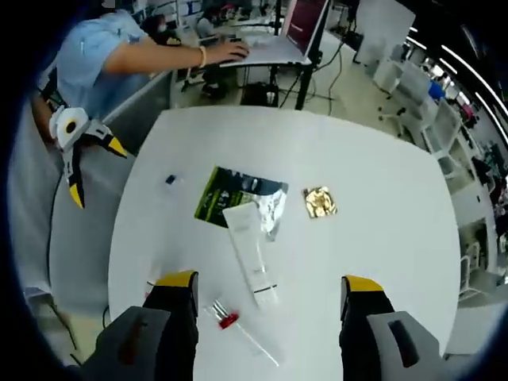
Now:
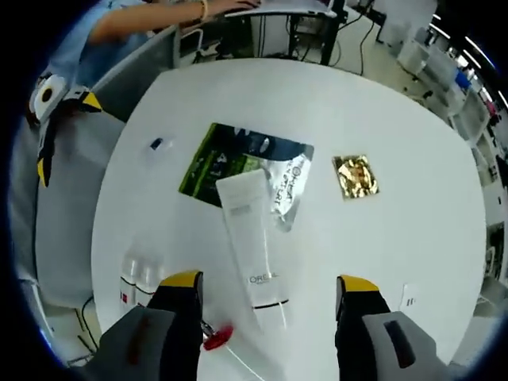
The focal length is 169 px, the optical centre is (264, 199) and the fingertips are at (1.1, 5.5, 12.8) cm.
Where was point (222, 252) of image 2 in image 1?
[230, 258]
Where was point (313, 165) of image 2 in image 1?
[287, 197]
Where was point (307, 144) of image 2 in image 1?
[283, 182]
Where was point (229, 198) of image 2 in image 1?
[233, 221]
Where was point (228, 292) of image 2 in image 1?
[235, 284]
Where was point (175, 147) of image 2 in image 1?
[185, 182]
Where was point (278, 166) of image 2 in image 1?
[264, 199]
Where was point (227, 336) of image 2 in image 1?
[236, 316]
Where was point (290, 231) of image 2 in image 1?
[274, 242]
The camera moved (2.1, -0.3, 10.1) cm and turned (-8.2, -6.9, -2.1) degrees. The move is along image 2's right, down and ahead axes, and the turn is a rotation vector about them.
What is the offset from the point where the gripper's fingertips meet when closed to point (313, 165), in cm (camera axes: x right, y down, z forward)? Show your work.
Match in image 1: (287, 197)
Lens distortion: small
With the camera's turn undone = (287, 197) rotated by (8.2, 6.9, 2.1) degrees = (309, 173)
Parallax in y = 173 − 165 = 8 px, too small to triangulate
Estimated depth ≈ 21.4 cm
Right of the camera ≈ 6.4 cm
Down from the camera ≈ -4.5 cm
Offset = (right, down, depth) − fingertips = (6.4, -4.5, 21.4) − (1.1, 5.5, 12.8) = (5.3, -10.0, 8.6) cm
Between the fingers? no
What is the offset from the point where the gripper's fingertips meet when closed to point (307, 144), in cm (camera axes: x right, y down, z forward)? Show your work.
Match in image 1: (283, 182)
Lens distortion: too large to triangulate
Estimated depth ≈ 21.9 cm
Right of the camera ≈ 5.9 cm
Down from the camera ≈ -7.5 cm
Offset = (right, down, depth) − fingertips = (5.9, -7.5, 21.9) − (1.1, 5.5, 12.8) = (4.8, -13.0, 9.1) cm
Between the fingers? no
